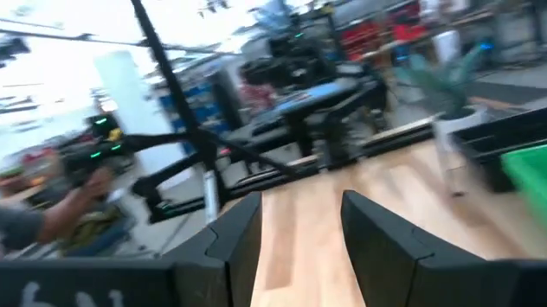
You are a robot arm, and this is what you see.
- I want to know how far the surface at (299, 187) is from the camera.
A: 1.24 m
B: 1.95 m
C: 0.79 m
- C
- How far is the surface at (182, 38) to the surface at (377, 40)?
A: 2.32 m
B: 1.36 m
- A
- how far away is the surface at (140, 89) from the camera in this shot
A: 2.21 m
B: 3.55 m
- B
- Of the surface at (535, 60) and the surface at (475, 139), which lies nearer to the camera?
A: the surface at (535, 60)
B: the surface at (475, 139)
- B
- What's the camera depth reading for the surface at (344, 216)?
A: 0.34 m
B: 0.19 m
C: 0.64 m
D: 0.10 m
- D
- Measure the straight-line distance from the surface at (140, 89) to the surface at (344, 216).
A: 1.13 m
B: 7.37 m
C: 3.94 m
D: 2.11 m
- C
